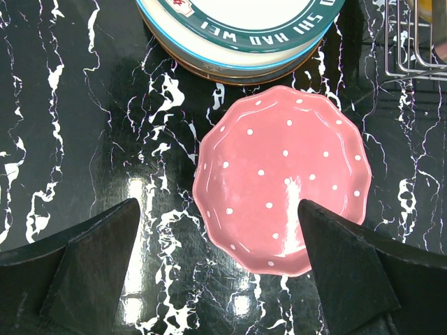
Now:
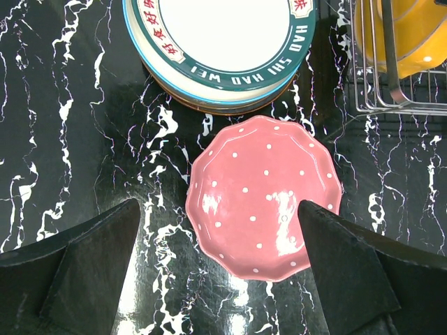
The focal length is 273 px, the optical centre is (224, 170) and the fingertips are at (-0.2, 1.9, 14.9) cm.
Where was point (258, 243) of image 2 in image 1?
[274, 233]
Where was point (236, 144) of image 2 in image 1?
[251, 119]
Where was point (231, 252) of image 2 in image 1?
[243, 243]
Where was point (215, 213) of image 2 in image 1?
[226, 198]
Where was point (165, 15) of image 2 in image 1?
out of view
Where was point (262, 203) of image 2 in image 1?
[280, 188]
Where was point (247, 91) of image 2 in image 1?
[268, 54]
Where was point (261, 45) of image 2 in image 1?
out of view
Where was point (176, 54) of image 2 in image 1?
[183, 6]
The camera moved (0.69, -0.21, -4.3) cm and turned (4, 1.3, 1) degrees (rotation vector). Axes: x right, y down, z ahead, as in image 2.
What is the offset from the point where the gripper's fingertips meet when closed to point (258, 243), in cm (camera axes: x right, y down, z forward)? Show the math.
Same point in image 1: (274, 233)
Lens distortion: small
Corrected for the turn = (274, 233) rotated by (-4, -1.3, -1) degrees = (270, 252)
Shift in x = 270 - 258 = 12 px
Pixels from centre = 270 - 224 = 46 px
Depth = (focal length × move right - pixels from centre × move ahead) / shift = (273 × 0.69 - 46 × (-4.3)) / 12 = (188.37 - (-197.8)) / 12 = 386.17 / 12 = 32.2 cm
Right of the camera = (x - centre x) × depth / focal length = (258 - 224) × 32.2 / 273 = 4.0 cm
Down from the camera = (y - centre y) × depth / focal length = (243 - 170) × 32.2 / 273 = 8.6 cm
From the fingertips = (right, down, depth) - fingertips = (4.0, 8.6, 32.2) - (-0.2, 1.9, 14.9) = (4.2, 6.7, 17.3) cm
Between the fingers? no
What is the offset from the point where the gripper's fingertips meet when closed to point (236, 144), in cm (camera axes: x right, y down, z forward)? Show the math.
Same point in image 1: (251, 119)
Lens distortion: small
Corrected for the turn = (251, 119) rotated by (-4, -1.3, -1) degrees = (244, 138)
Shift in x = 244 - 236 = 8 px, too small to triangulate
Depth by eye ≈ 33.3 cm
Right of the camera = (x - centre x) × depth / focal length = (236 - 224) × 33.3 / 273 = 1.5 cm
Down from the camera = (y - centre y) × depth / focal length = (144 - 170) × 33.3 / 273 = -3.2 cm
From the fingertips = (right, down, depth) - fingertips = (1.5, -3.2, 33.3) - (-0.2, 1.9, 14.9) = (1.7, -5.1, 18.4) cm
Between the fingers? no
